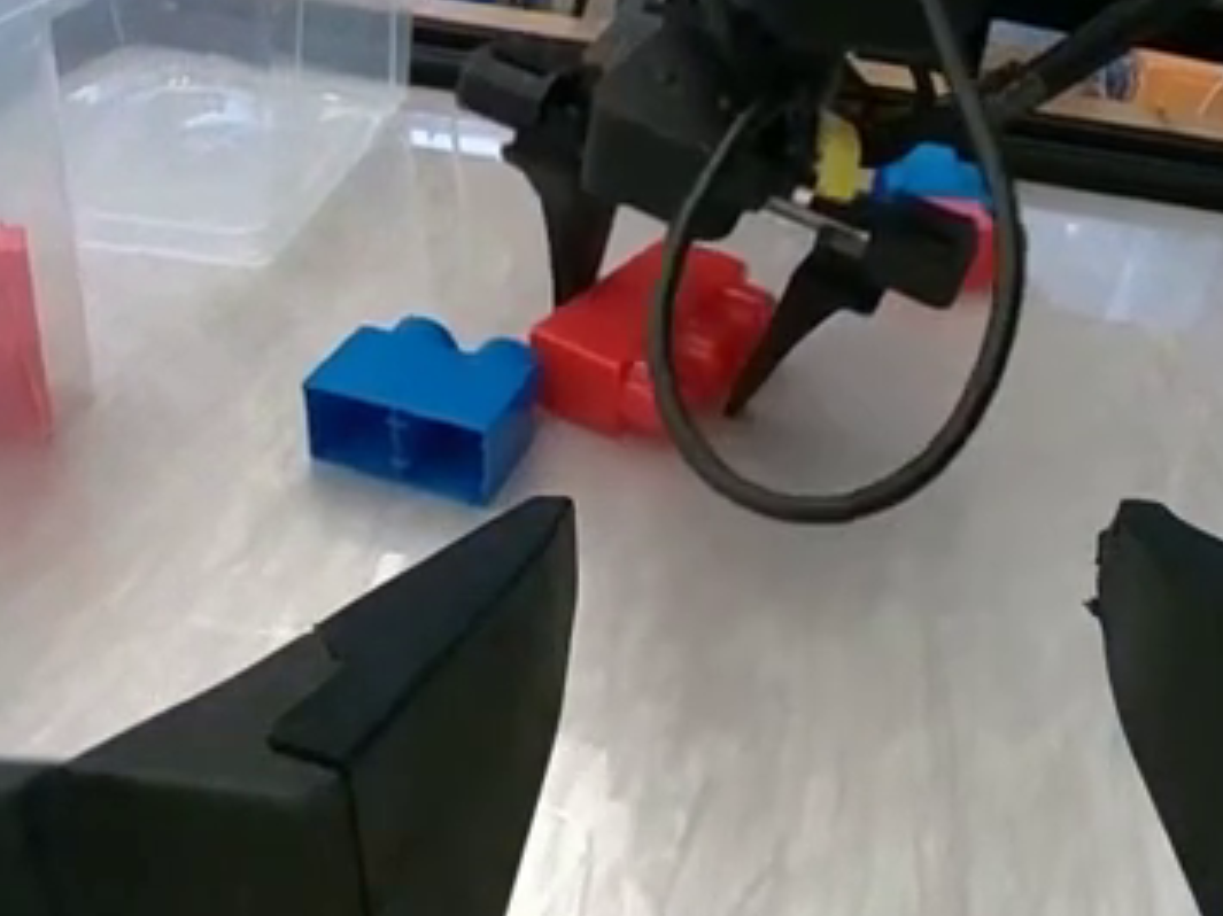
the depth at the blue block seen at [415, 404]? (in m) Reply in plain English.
The z-distance from the camera to the blue block seen at [415, 404] is 0.34 metres.
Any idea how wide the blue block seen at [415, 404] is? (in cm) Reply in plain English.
A grasp on the blue block seen at [415, 404] requires a jaw opening of about 7 centimetres.
